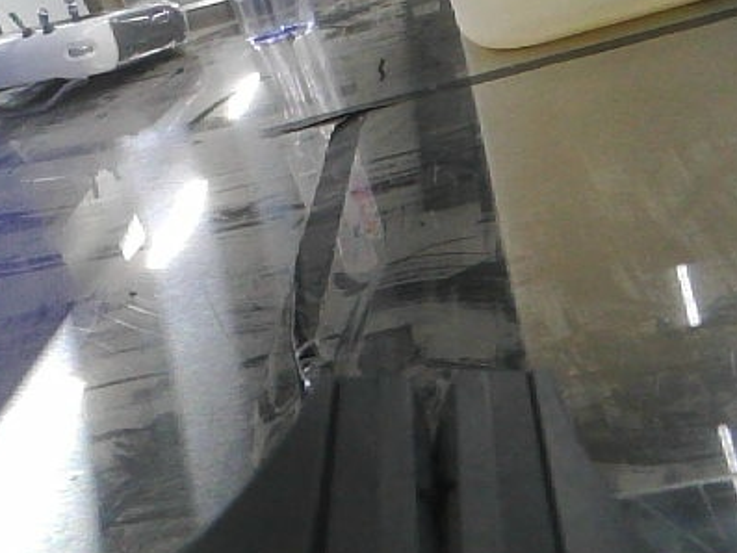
### depth from camera for the spot at (702, 533)
18.8 cm.

### How far away does the spot at (413, 459) sit from the point where this was shot?
9.3 cm.

### ok so the spot at (17, 431) and the spot at (572, 496), which one is further away from the camera in this shot
The spot at (17, 431).

### Give the depth of the spot at (466, 481) relative to the camera.
9.0 cm.

### Work out how far the spot at (296, 435) is from the camera's viewpoint.
9.6 cm.

